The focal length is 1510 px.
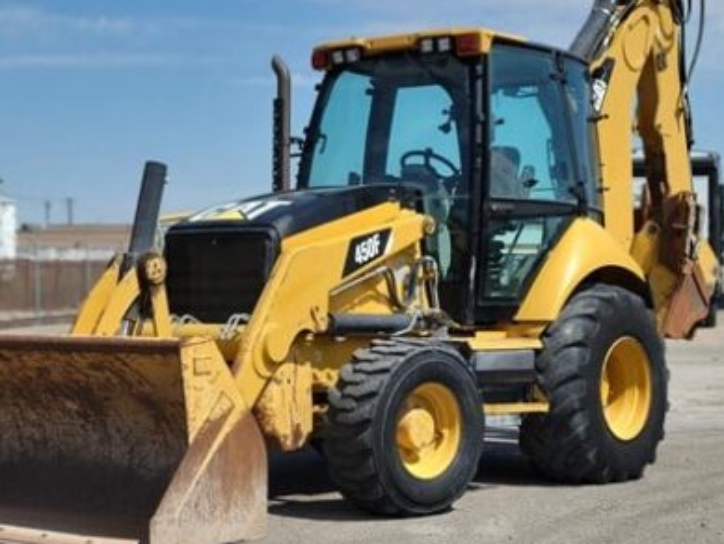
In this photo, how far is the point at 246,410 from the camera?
24.8 feet

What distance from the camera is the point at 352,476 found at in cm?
812

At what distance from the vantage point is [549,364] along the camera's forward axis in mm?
9454

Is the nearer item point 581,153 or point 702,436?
point 581,153

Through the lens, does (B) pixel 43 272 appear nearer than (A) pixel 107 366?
No

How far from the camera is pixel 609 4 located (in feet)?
37.6

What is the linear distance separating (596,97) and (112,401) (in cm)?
470

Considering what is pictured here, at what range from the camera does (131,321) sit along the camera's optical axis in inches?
338

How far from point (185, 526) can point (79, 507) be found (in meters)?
1.10

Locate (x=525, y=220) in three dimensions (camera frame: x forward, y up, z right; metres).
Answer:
(9.82, 0.33, 1.06)

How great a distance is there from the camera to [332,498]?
9.20m

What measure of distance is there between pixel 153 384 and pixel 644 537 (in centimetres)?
269

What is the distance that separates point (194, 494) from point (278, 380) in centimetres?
110

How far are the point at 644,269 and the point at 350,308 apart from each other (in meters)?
3.70

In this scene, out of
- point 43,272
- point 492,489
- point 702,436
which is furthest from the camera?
point 43,272

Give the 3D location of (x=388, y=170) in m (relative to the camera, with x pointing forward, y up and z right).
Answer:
(9.87, 0.66, 0.17)

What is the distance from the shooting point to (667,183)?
1197 cm

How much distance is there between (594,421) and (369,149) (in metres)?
2.29

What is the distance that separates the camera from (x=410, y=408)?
27.7 ft

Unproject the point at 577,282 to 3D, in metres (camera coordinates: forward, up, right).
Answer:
(9.79, -0.07, 1.39)

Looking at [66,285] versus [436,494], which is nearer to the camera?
[436,494]

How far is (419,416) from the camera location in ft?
27.8

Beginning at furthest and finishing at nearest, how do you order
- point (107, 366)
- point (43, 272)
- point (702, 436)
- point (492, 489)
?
point (43, 272) > point (702, 436) > point (492, 489) > point (107, 366)
